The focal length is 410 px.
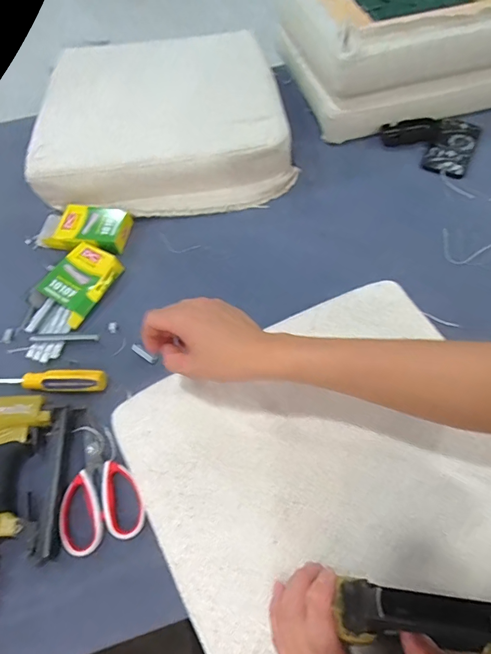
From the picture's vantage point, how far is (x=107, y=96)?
785 millimetres

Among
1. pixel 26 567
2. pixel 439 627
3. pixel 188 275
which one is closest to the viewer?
pixel 439 627

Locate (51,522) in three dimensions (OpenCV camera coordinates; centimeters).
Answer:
(-22.6, 22.8, 47.8)

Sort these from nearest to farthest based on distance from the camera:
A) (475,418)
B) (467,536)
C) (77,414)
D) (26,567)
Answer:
(475,418)
(467,536)
(26,567)
(77,414)

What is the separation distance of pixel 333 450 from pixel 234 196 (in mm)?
516

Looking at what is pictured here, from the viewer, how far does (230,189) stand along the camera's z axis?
30.03 inches

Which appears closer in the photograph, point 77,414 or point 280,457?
point 280,457

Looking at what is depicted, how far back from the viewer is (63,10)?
1.563m

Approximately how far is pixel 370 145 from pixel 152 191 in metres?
0.441

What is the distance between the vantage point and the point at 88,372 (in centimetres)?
57.4

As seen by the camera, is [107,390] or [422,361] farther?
[107,390]

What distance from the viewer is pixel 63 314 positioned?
0.633 m

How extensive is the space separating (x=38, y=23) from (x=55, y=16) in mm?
86

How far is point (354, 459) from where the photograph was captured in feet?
1.447

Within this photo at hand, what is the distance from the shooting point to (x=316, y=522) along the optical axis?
1.353 ft

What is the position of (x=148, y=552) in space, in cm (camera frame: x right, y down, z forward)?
(-11.2, 26.0, 47.0)

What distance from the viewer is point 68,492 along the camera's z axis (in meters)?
0.507

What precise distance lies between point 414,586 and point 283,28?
1.087 meters

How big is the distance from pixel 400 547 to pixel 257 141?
660 millimetres

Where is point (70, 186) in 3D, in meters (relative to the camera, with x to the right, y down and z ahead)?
(-0.317, -0.254, 0.742)

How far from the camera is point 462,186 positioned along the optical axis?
2.475 feet

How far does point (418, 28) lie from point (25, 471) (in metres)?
0.939
